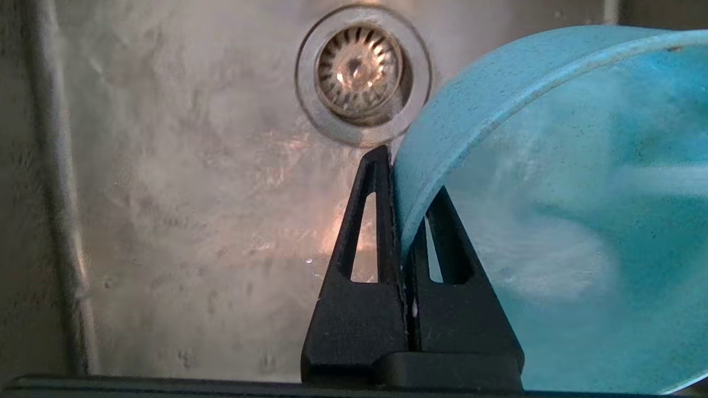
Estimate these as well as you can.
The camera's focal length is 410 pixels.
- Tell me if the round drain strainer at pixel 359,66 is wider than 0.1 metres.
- No.
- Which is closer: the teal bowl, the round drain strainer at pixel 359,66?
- The teal bowl.
